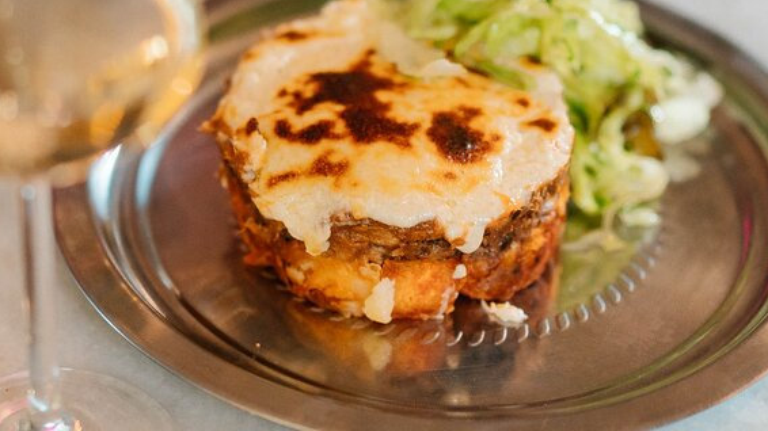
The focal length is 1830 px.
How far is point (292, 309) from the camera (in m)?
0.561
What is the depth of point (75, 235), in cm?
57.3
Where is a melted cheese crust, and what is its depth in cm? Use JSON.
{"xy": [384, 132], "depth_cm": 55.1}
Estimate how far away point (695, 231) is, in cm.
60.0
